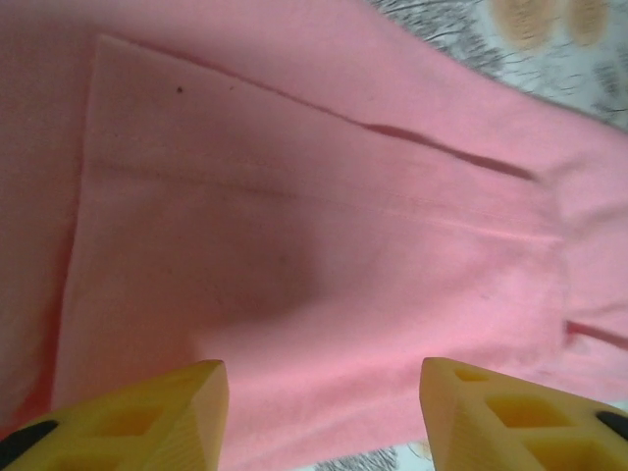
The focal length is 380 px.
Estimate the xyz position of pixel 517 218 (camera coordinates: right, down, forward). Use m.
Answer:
(0.086, -0.008, 0.164)

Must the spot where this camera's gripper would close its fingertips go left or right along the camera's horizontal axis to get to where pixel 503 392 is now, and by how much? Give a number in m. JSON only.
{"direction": "right", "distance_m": 0.034}

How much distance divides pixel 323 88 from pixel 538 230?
0.116 m

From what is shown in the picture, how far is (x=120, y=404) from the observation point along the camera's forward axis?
0.234 ft

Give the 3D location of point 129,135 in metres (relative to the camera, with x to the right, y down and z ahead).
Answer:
(-0.050, -0.027, 0.102)

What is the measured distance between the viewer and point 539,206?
0.560 feet

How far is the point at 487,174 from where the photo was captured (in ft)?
0.515

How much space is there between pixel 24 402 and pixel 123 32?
0.100 metres

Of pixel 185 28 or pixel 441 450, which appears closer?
pixel 441 450

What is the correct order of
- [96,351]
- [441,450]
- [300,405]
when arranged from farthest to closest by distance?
[300,405]
[96,351]
[441,450]

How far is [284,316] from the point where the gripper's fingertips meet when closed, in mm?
31

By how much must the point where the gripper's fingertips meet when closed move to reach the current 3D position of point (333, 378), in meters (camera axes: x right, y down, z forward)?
(0.004, 0.016, 0.041)

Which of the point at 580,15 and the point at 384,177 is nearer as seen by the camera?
the point at 384,177

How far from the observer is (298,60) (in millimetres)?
119

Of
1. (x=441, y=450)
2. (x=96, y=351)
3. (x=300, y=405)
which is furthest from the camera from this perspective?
(x=300, y=405)

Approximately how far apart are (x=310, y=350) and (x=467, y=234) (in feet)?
0.256

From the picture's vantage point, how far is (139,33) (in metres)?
0.101

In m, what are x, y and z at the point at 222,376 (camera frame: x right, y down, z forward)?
(-0.022, 0.033, 0.089)

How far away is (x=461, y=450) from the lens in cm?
6.9

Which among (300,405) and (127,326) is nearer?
(127,326)

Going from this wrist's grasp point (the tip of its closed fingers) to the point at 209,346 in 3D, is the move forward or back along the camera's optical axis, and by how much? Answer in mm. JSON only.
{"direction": "forward", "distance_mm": 18}

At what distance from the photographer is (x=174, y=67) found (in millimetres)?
105

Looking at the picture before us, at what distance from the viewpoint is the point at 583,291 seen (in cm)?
20.3

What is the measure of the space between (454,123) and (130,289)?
0.128m

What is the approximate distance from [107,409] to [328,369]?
0.077 m

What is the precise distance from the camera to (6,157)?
0.092 metres

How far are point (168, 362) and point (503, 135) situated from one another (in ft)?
0.506
